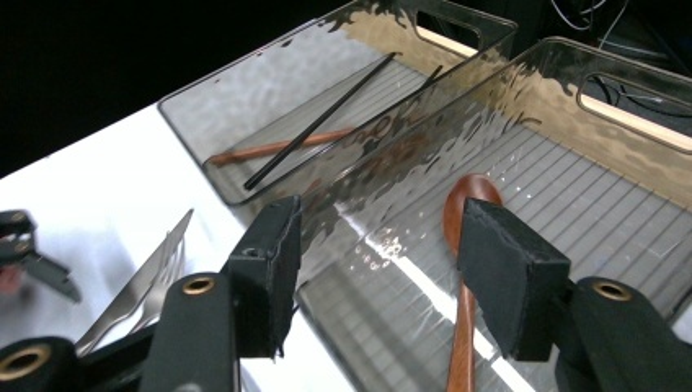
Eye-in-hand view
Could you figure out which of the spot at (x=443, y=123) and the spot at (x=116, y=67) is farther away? The spot at (x=116, y=67).
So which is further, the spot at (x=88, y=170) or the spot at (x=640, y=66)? The spot at (x=88, y=170).
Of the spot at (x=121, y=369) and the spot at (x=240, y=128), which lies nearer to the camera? The spot at (x=121, y=369).
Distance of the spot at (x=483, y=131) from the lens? 11 in.
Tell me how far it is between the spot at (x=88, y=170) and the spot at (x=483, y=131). 16 in.
